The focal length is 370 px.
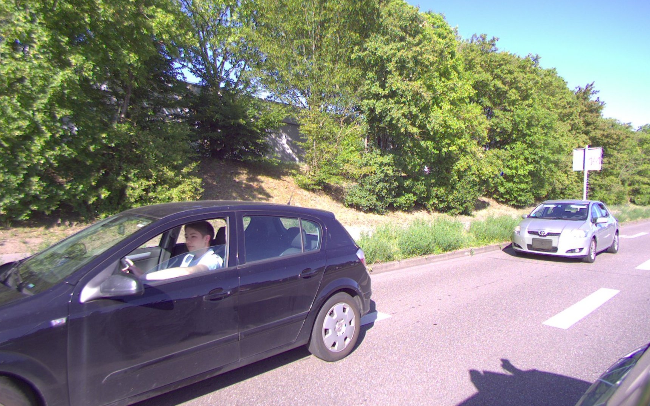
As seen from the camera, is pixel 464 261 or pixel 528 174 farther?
pixel 528 174

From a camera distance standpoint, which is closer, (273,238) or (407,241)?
(273,238)

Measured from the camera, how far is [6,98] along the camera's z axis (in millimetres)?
7351

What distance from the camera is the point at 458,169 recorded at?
2042 cm

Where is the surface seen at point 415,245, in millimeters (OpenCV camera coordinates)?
(2013, 919, 8532)

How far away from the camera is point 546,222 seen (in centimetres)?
980

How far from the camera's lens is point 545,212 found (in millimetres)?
11608

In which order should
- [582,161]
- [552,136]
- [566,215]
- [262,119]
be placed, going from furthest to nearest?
[552,136] > [582,161] > [262,119] > [566,215]

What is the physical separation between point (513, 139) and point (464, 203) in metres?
9.04

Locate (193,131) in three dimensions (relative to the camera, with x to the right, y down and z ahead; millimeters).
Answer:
(-4652, -2443, 13017)

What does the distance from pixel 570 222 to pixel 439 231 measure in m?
3.14

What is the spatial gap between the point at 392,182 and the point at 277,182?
473 centimetres

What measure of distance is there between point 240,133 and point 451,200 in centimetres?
1081

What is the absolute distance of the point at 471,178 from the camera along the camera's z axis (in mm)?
19053

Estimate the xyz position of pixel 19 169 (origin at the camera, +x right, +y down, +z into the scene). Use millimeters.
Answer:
(-6142, -648, 7259)

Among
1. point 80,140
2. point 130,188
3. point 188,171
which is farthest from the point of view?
point 188,171

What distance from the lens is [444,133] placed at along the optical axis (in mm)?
15811

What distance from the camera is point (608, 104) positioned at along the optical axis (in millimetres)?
35817

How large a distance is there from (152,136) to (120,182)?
1.53m

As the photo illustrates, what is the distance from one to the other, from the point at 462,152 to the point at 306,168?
765 centimetres

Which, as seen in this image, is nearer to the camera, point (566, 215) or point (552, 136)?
point (566, 215)

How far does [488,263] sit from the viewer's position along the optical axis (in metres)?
8.88

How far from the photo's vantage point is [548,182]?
27811mm
